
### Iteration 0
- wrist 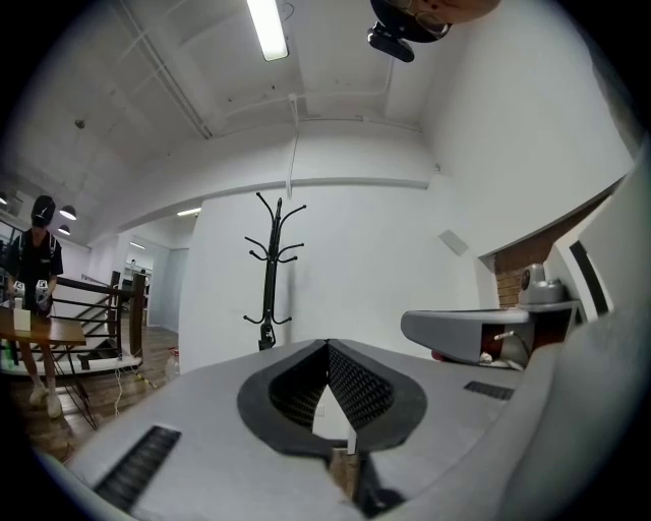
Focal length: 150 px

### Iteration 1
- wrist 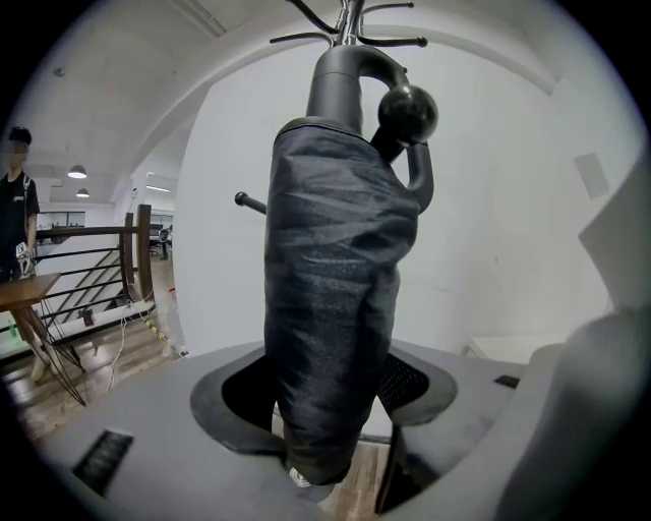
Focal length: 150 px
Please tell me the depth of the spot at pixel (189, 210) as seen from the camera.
0.68 m

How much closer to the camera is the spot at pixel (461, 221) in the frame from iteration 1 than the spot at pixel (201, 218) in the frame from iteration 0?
0.99 m

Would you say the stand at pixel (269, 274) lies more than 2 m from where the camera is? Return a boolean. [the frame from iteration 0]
False

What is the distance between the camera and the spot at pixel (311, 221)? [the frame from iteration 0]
1.22 m

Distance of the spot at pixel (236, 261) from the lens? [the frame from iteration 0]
1.18 m

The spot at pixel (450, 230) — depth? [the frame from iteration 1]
0.39 m

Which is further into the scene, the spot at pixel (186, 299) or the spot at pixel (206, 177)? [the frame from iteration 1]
The spot at pixel (186, 299)

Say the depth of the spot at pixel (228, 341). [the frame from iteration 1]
0.66 m

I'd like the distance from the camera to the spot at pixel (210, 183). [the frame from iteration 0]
1.43 m

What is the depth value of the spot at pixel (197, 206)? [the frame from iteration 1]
0.65 m

